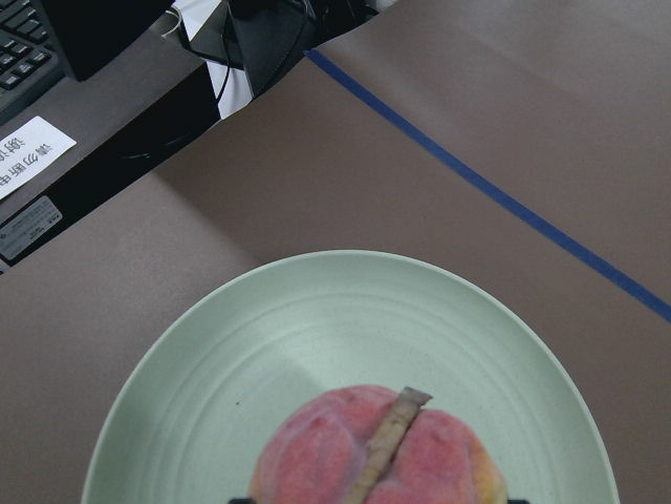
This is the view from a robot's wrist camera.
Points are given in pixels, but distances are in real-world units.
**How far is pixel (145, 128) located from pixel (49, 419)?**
around 246 mm

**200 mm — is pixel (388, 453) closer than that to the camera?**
yes

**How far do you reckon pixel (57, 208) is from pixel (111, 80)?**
around 121 mm

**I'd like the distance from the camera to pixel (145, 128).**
around 404 mm

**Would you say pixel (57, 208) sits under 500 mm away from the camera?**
yes

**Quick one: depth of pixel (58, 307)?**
around 276 mm

